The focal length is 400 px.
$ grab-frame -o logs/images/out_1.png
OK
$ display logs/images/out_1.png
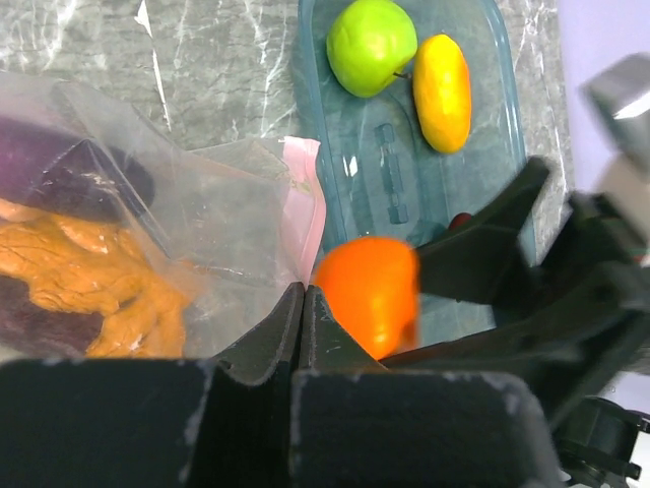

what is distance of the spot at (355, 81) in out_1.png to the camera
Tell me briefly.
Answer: The camera is 353 mm from the spot at (355, 81) in out_1.png.
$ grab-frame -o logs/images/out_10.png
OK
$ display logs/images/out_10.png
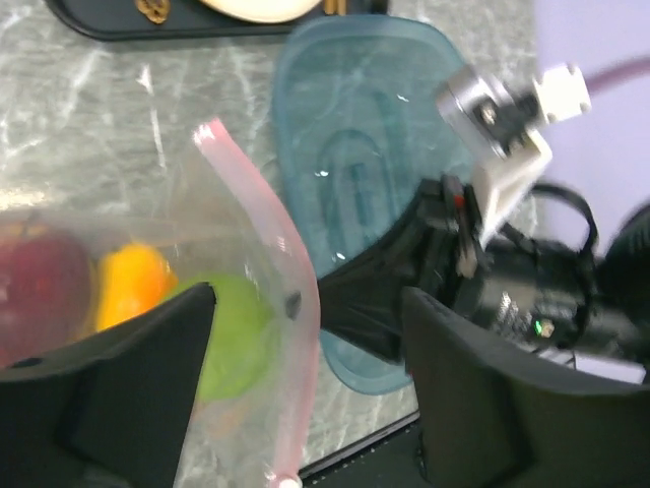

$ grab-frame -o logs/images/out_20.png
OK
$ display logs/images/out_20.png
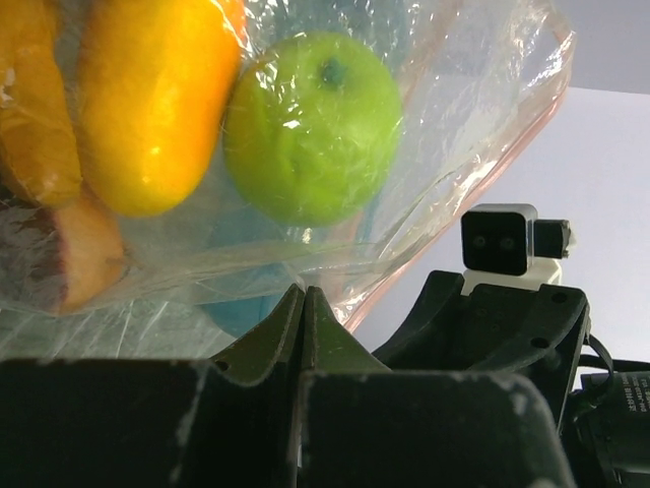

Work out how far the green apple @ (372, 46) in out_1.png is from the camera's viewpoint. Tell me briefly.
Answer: The green apple @ (372, 46) in out_1.png sits about 329 mm away.
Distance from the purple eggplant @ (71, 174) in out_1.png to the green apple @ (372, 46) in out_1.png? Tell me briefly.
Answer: Best guess: 252 mm.
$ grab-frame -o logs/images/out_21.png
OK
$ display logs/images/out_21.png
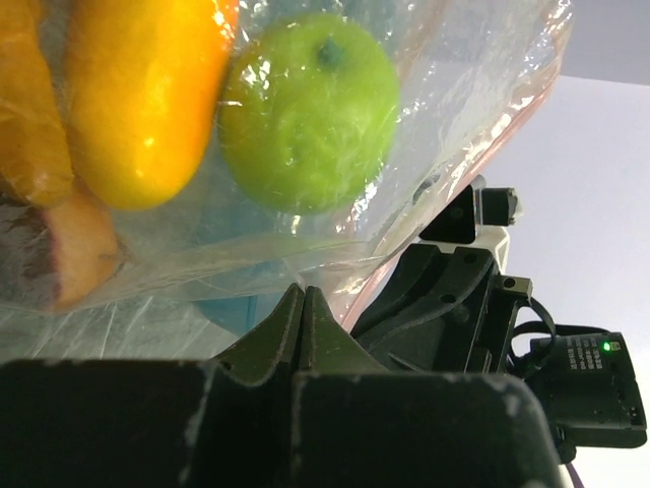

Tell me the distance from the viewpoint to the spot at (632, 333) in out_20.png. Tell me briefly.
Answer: About 662 mm.
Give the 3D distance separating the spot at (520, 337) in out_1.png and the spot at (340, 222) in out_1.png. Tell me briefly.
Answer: It's about 250 mm.
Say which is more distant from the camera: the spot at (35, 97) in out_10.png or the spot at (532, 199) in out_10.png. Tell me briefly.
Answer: The spot at (532, 199) in out_10.png is deeper.
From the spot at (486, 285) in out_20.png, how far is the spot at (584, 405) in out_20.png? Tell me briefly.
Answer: ~96 mm
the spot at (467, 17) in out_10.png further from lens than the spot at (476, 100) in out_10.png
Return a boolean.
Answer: true
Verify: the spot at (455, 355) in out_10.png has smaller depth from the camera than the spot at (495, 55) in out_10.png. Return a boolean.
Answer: true
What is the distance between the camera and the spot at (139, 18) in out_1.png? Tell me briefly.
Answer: Estimated at 296 mm.
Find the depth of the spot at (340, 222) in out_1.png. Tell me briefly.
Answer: Maybe 391 mm.
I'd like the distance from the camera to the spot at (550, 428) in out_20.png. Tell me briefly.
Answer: Roughly 31 mm.
